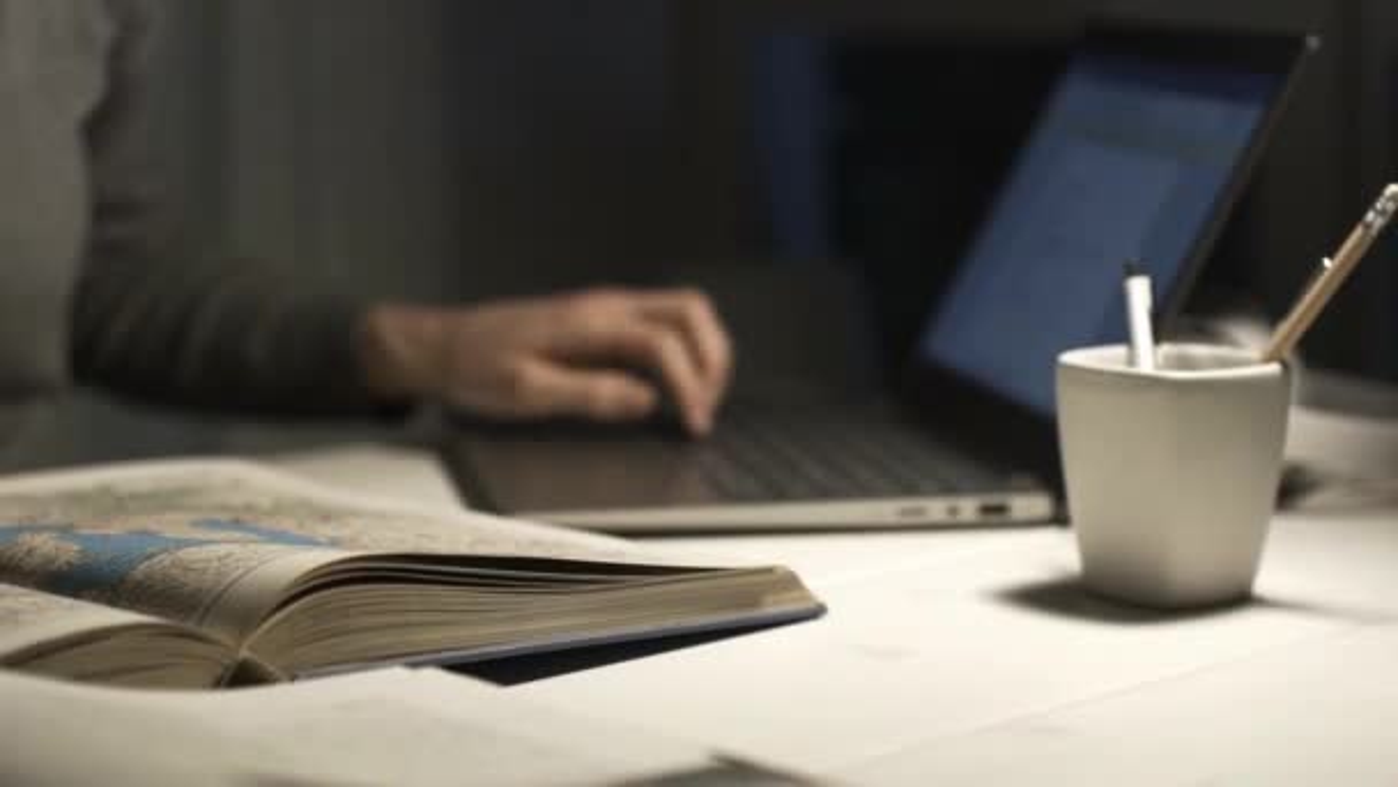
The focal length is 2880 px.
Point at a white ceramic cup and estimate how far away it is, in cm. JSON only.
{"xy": [1171, 470], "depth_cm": 98.1}
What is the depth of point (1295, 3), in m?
1.32
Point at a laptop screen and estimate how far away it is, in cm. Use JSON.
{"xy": [1093, 217], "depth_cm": 124.1}
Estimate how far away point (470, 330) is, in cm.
141.9
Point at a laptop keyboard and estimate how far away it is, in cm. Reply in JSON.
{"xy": [831, 459], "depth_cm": 124.6}
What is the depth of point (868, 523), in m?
1.14
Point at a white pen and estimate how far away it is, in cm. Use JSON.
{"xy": [1139, 316], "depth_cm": 101.3}
